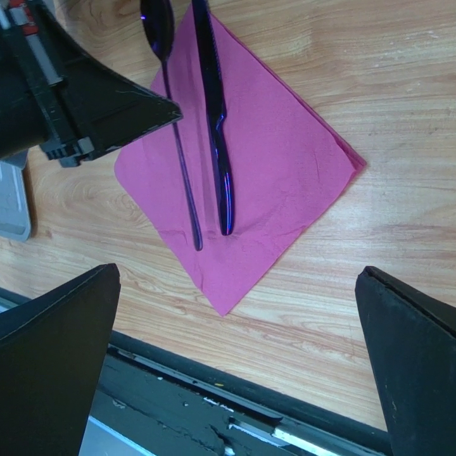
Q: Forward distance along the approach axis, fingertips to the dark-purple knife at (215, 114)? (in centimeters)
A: 21.0 cm
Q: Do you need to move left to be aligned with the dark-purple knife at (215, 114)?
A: yes
